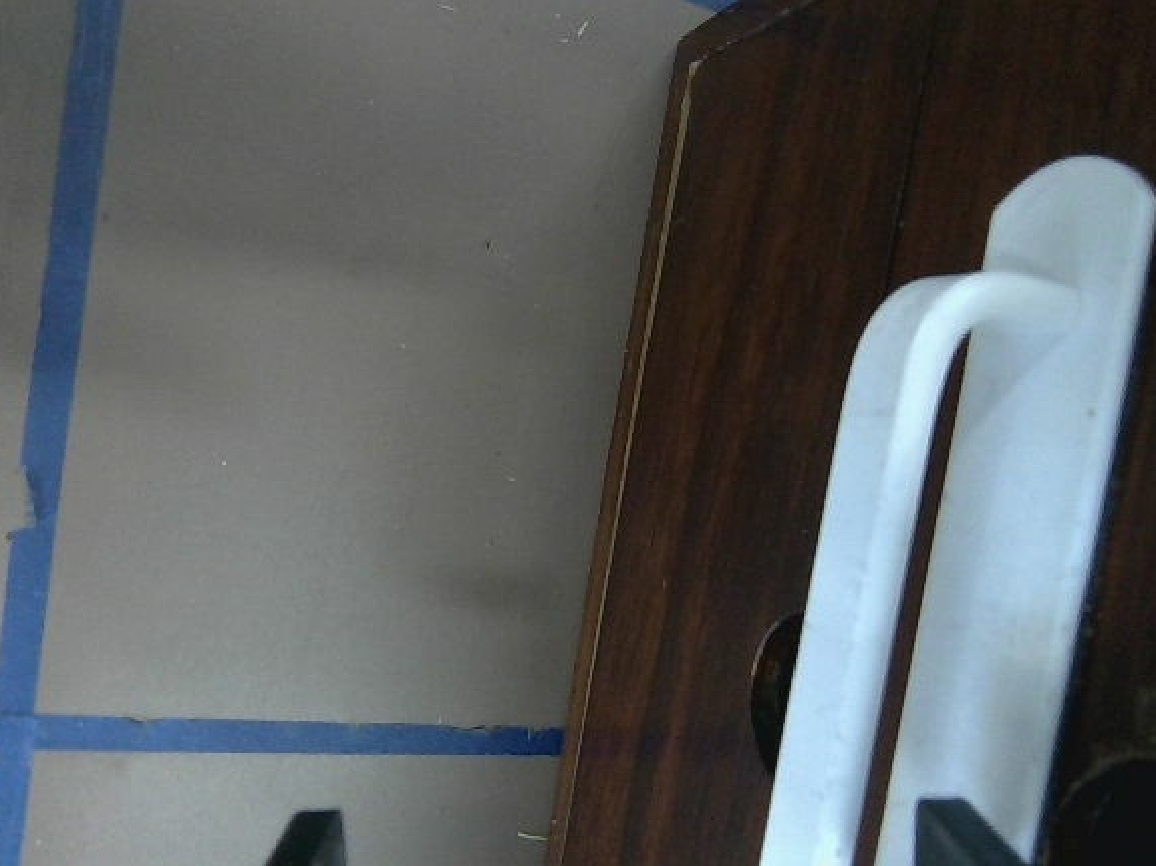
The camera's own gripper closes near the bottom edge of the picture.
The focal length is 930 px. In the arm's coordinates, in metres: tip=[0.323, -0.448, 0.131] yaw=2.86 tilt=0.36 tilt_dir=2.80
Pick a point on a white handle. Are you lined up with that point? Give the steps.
White handle: at (1048, 311)
Where the gripper would land: (438, 627)
Gap right in the picture ~ 0.054 m
Gap up in the picture ~ 0.085 m
Picture right, in the arm's axes = (cos(yaw), sin(yaw)) = (cos(2.86), sin(2.86)) = (-0.961, 0.278)
Picture up, in the arm's axes = (-sin(yaw), cos(yaw)) = (-0.278, -0.961)
Move = gap right * picture right + gap up * picture up = 0.054 * (-0.961, 0.278) + 0.085 * (-0.278, -0.961) = (-0.076, -0.067) m
New position = tip + move = (0.323, -0.448) + (-0.076, -0.067) = (0.247, -0.515) m
Length of the move = sqrt((-0.076)**2 + (-0.067)**2) = 0.101 m
Lined up (within 0.02 m)? 0.101 >= 0.02, so no
